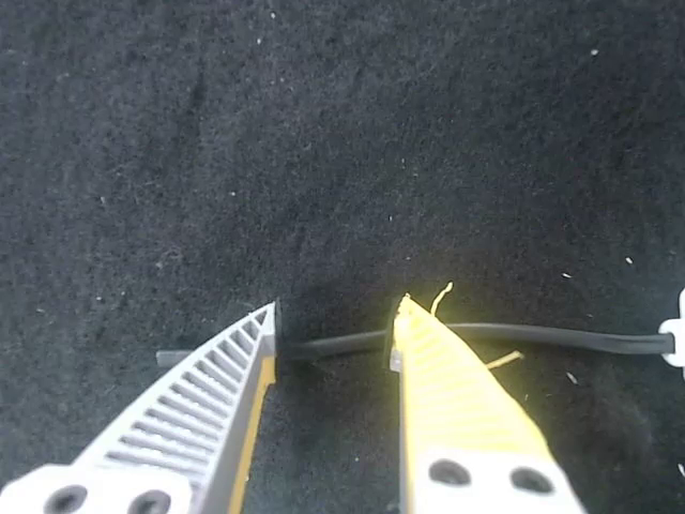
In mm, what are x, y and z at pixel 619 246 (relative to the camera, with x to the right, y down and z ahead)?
(75, -1, 127)

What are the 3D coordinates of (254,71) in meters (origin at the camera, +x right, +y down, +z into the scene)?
(-0.020, -0.047, 0.128)

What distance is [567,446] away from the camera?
0.412 ft

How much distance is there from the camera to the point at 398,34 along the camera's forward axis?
0.420ft

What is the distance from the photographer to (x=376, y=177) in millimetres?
127

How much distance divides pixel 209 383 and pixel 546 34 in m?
0.12

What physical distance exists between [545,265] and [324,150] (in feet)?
0.21

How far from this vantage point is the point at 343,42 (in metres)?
0.13

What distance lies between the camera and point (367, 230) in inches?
5.01

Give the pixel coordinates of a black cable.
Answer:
(535, 337)

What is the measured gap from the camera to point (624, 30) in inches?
5.03

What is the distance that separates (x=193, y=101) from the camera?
128 millimetres

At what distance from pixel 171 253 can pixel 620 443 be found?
4.96 inches

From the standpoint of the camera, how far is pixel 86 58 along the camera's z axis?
12.7cm
